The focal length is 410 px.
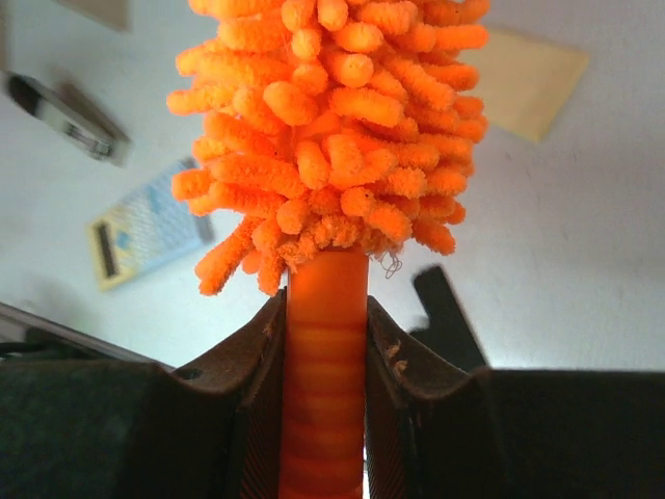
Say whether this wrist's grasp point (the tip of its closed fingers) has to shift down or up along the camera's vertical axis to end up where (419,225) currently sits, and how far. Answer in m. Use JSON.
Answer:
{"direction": "up", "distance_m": 0.026}

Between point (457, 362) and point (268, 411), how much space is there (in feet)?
0.653

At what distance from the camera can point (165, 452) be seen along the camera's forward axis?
0.041 m

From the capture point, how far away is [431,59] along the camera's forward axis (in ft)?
0.397

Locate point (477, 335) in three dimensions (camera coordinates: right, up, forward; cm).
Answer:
(9.3, -5.2, 26.2)

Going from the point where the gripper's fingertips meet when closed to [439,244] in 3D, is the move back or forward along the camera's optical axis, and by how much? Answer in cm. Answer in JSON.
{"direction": "back", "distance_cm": 1.9}

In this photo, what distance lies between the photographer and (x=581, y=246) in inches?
9.22

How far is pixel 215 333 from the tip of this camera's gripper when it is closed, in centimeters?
25.0

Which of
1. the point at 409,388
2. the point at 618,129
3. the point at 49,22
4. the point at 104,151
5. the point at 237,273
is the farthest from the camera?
the point at 49,22

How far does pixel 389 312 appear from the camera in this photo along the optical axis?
0.955 ft

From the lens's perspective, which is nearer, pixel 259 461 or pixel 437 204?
pixel 259 461

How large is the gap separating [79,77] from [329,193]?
1.635 ft

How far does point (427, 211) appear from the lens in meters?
0.126

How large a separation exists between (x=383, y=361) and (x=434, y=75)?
0.272ft

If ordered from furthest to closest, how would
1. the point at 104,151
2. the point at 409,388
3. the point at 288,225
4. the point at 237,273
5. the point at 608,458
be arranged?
the point at 104,151
the point at 237,273
the point at 288,225
the point at 409,388
the point at 608,458

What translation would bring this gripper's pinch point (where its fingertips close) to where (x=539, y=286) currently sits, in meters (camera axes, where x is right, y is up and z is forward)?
(0.126, -0.002, 0.096)

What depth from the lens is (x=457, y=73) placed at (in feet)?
0.392

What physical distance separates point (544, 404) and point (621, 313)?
241 millimetres

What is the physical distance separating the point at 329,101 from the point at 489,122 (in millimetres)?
183

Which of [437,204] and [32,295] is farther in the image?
[32,295]

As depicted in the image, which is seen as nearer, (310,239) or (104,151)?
(310,239)

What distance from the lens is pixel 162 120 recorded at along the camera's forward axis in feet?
1.322

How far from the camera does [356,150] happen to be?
106 millimetres

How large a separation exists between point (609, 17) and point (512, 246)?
136 millimetres

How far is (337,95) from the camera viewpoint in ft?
0.353

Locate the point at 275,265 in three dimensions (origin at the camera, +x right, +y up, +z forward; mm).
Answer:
(-16, -3, 116)

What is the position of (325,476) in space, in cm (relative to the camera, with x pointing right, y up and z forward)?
(-0.2, -6.0, 11.0)
